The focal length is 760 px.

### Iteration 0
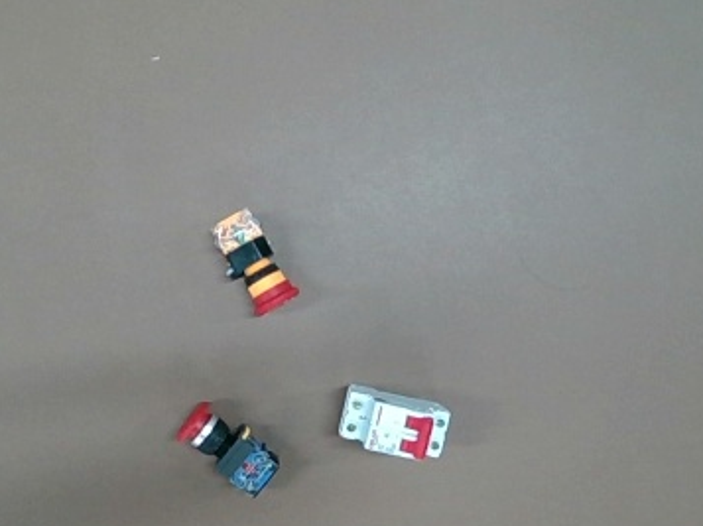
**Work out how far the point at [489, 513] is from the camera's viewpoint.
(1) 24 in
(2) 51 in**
1

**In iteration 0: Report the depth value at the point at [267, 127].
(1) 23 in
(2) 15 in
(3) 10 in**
1


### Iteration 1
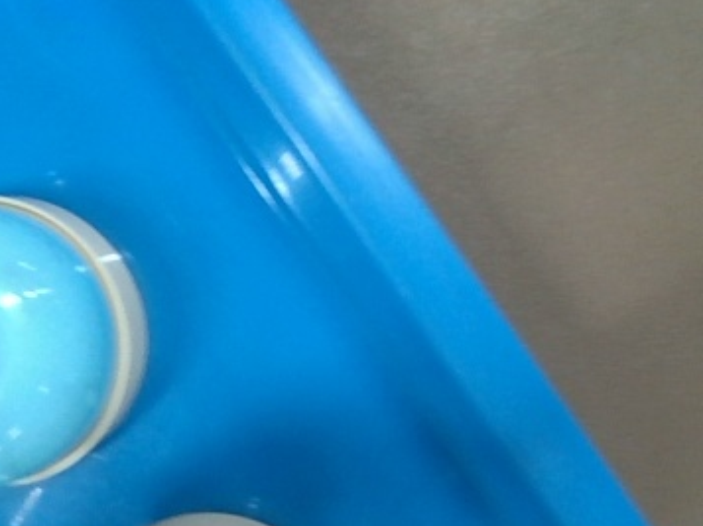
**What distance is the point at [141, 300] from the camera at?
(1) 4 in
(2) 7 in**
2


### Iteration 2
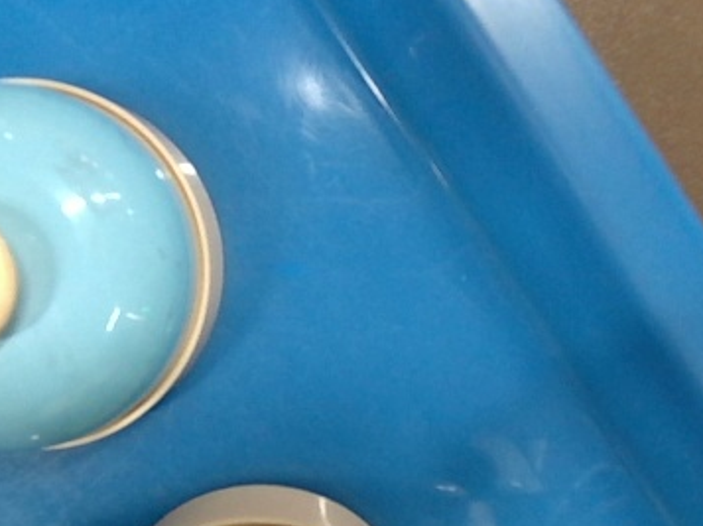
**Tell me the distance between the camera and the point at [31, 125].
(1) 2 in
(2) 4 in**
2

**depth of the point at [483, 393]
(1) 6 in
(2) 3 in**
1

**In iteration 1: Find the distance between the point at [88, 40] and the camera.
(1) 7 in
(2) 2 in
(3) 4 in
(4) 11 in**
1

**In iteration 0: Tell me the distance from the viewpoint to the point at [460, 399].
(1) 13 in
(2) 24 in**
2

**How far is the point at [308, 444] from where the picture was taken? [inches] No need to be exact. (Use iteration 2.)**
6 in

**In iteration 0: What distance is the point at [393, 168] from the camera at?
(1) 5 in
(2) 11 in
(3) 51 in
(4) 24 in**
4

